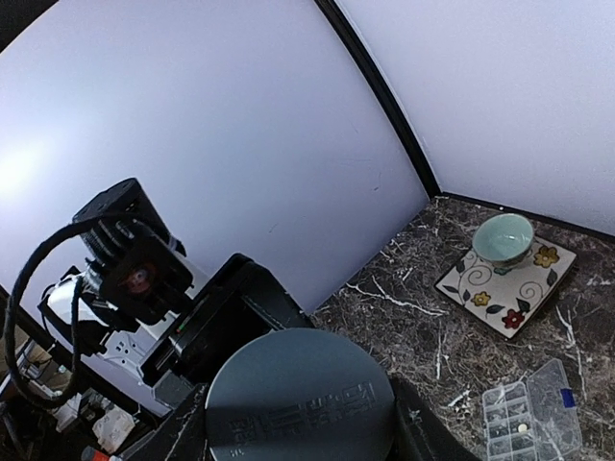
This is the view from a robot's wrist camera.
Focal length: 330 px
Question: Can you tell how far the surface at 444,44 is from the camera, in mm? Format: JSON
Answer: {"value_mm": 512}

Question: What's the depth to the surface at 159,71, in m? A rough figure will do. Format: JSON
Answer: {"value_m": 0.58}

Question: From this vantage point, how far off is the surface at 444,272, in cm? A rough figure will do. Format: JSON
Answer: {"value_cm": 63}

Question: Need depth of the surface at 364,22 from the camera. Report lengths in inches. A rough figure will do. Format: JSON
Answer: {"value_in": 25}

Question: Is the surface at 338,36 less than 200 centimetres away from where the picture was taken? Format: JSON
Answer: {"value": true}

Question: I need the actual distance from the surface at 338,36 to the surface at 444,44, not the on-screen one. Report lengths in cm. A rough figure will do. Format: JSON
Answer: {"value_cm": 28}

